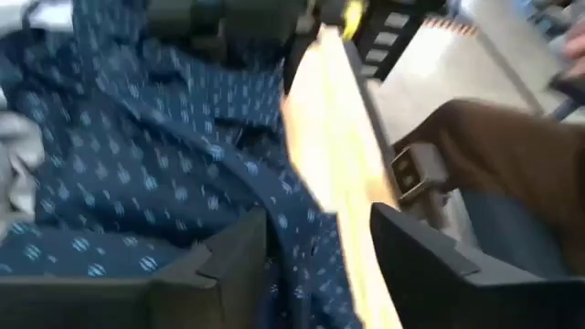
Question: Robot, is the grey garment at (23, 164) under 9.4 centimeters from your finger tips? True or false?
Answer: false

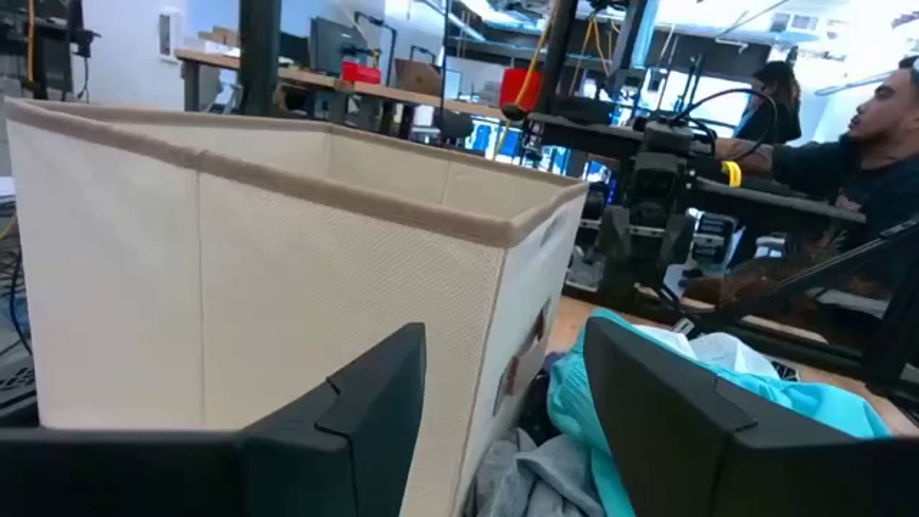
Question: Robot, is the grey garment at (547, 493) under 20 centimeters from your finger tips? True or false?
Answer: false

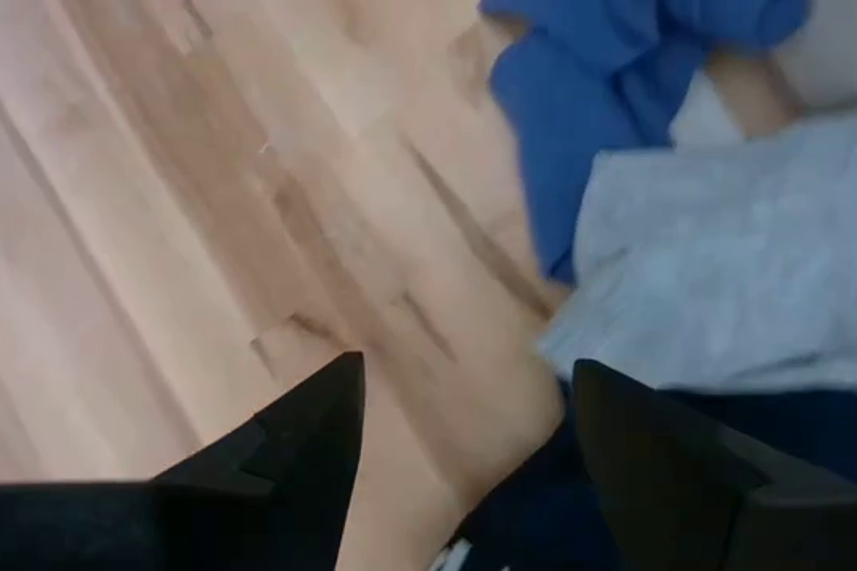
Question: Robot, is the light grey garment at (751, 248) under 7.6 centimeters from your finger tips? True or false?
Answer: false

